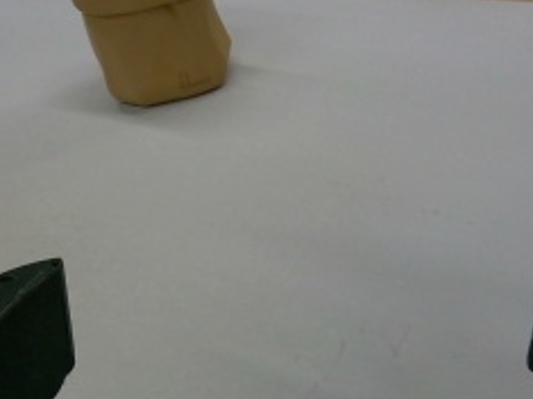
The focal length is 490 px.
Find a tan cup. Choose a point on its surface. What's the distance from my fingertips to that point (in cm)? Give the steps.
Where the fingertips would meet: at (294, 270), depth: about 11.2 cm
Tan cup: at (155, 26), depth: about 26.0 cm
Ahead = object depth - fingertip depth = 26.0 - 11.2 = 14.8 cm
Right of the fingertips: about -6.2 cm
Down from the fingertips: about -12.1 cm
Total distance = sqrt(ahead^2 + right^2 + down^2) = sqrt(14.8^2 + (-6.2)^2 + (-12.1)^2) = 20.1 cm
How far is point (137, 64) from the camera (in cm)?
27.3
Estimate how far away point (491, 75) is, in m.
0.28
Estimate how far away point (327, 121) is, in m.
0.27
